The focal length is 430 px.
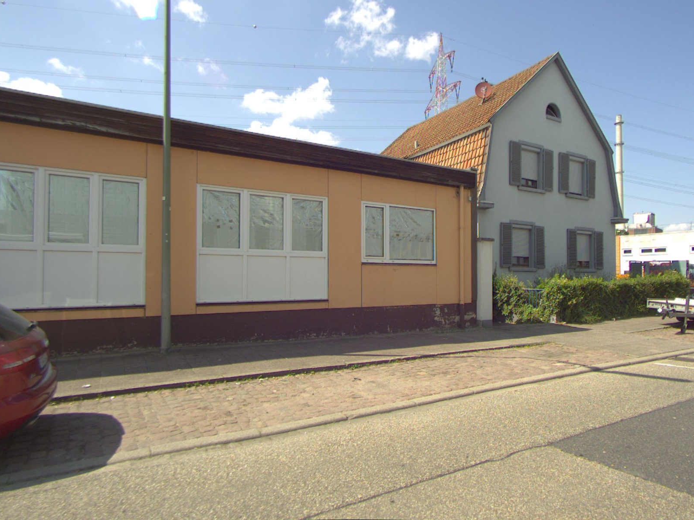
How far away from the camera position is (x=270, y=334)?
8.68 m

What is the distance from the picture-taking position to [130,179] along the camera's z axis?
298 inches

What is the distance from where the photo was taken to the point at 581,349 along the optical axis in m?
8.37

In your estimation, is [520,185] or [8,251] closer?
[8,251]

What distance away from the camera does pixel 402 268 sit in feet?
34.1

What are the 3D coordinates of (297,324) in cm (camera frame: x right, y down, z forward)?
(-104, 130, 901)

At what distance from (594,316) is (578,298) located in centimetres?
73

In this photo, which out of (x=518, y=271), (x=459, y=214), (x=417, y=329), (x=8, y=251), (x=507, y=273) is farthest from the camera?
(x=518, y=271)

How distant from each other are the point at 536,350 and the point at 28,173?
932 cm

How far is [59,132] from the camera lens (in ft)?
23.1

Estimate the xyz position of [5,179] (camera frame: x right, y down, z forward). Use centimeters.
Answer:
(-529, -120, 679)

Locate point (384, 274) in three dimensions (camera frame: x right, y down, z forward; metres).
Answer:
(0.91, 0.34, 10.14)

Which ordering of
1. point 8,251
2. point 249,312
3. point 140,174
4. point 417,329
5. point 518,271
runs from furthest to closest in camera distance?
point 518,271
point 417,329
point 249,312
point 140,174
point 8,251

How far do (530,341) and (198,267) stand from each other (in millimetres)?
7140

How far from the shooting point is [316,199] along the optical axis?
30.7 feet

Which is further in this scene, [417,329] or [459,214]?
[459,214]

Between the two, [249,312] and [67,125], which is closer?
[67,125]

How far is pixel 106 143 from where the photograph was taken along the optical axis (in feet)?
24.0

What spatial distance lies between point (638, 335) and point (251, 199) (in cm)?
944

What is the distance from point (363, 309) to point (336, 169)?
3117 mm

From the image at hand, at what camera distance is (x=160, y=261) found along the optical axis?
7.37 m

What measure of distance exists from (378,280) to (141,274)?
5003mm

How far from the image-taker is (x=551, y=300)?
13081mm
